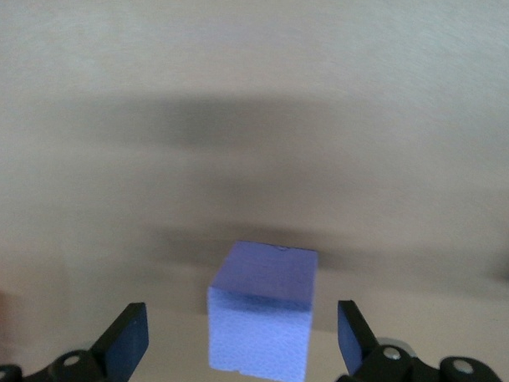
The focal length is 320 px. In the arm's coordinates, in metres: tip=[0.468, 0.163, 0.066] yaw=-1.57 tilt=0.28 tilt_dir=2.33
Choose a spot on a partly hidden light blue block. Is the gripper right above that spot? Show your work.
Partly hidden light blue block: at (261, 291)
Where the gripper would land: (252, 282)
Gap right in the picture ~ 0.006 m
Gap up in the picture ~ -0.002 m
Picture right, in the arm's axes = (cos(yaw), sin(yaw)) = (cos(-1.57), sin(-1.57)) = (0.001, -1.000)
Picture up, in the arm's axes = (-sin(yaw), cos(yaw)) = (1.000, 0.001)
Move = gap right * picture right + gap up * picture up = 0.006 * (0.001, -1.000) + (-0.002) * (1.000, 0.001) = (-0.002, -0.006) m
Goal = tip + move = (0.468, 0.163) + (-0.002, -0.006) = (0.466, 0.157) m
Length of the move = sqrt((-0.002)**2 + (-0.006)**2) = 0.006 m
Lined up (within 0.02 m)? 0.006 < 0.02, so yes
